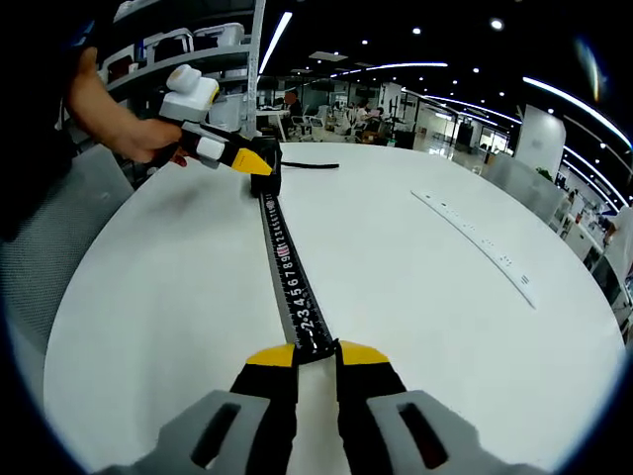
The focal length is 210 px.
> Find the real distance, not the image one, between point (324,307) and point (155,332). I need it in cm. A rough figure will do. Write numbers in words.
fourteen centimetres
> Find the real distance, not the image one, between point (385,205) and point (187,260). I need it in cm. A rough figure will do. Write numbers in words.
twenty-eight centimetres
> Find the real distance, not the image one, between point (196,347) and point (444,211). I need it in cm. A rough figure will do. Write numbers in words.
thirty-nine centimetres
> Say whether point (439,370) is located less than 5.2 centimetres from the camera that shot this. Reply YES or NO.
NO
